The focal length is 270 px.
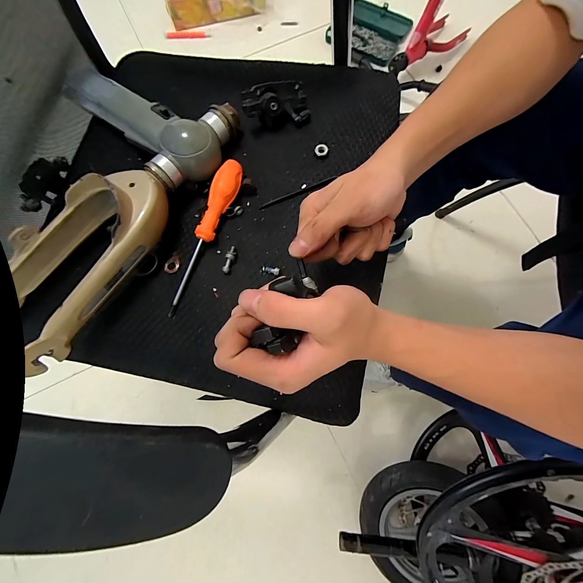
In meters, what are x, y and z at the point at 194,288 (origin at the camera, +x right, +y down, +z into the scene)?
(-0.114, -0.004, 0.323)

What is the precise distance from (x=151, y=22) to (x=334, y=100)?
1085mm

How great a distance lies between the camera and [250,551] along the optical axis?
65.2 cm

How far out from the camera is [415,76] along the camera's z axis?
3.173ft

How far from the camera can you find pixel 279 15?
1.01 metres

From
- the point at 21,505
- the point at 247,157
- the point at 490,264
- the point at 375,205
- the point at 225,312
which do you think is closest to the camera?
the point at 21,505

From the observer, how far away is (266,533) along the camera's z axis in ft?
2.20

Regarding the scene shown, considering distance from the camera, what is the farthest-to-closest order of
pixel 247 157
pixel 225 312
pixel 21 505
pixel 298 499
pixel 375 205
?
pixel 298 499
pixel 247 157
pixel 225 312
pixel 375 205
pixel 21 505

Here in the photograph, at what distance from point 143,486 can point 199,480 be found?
2.8 cm

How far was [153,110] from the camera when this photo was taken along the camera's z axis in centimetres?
35.0

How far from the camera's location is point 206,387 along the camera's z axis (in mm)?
307

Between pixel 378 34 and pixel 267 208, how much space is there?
1.08m

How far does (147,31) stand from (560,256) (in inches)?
55.69

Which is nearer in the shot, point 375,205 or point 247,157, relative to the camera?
point 375,205

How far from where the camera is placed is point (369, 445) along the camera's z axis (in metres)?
0.76

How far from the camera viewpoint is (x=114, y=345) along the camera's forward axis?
0.31m

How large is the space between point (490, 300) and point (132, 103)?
0.90m

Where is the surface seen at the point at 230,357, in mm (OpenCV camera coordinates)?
(-36, 39, 164)

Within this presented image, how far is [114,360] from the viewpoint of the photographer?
312 mm

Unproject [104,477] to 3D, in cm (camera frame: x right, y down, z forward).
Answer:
(-7.5, 7.4, 11.0)

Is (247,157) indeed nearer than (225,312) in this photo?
No

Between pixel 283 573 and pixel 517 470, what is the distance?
0.58 metres

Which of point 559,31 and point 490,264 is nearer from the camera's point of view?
point 559,31
